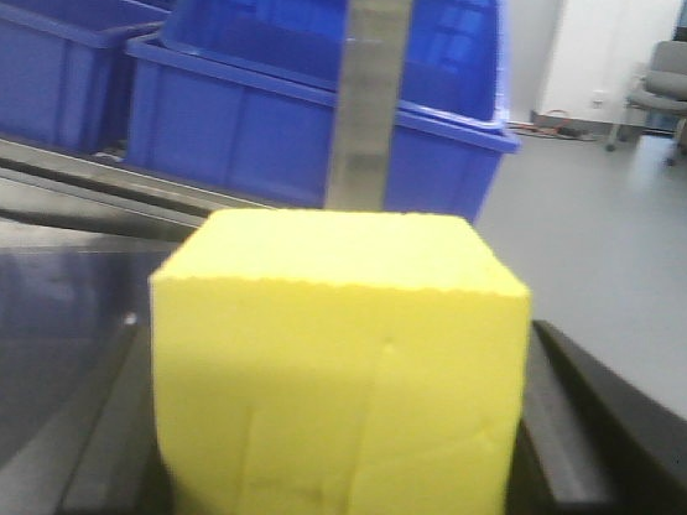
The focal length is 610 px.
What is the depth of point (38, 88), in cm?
71.5
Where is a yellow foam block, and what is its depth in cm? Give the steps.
Position in the image: (336, 367)
Opposite edges: (152, 362), (525, 362)
Span in pixels = 525 - 152 = 373 px
Actual span ≈ 4.9 cm
Depth = focal length · actual span / span in pixels = 610 · 4.9 / 373 = 8.0 cm
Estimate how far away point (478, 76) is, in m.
0.909
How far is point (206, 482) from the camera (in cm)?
8.6
